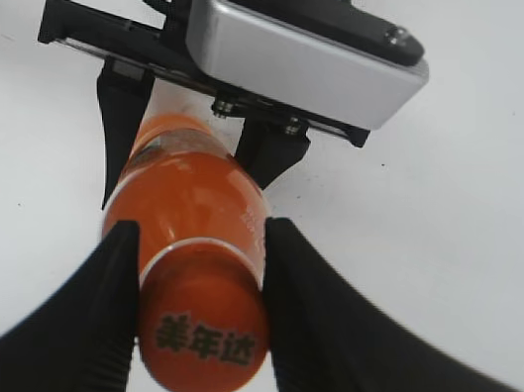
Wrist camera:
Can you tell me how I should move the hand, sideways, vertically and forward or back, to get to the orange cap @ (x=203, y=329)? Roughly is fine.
1 millimetre to the left; 2 millimetres down; 22 millimetres back
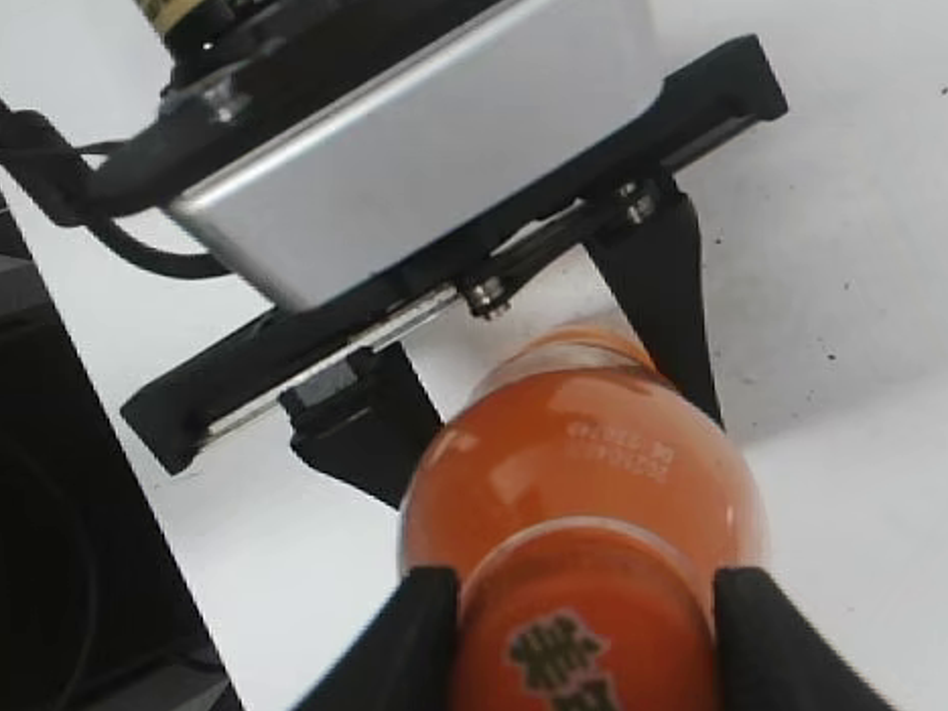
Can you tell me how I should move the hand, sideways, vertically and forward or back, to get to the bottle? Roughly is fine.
0 millimetres to the left; 5 millimetres up; 28 millimetres forward
